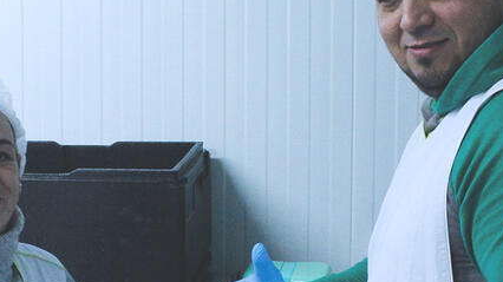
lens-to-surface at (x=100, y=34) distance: 2.4 m.
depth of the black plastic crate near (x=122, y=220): 2.0 m.
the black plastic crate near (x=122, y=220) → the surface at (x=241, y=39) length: 0.6 m.
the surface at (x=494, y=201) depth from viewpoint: 1.2 m.
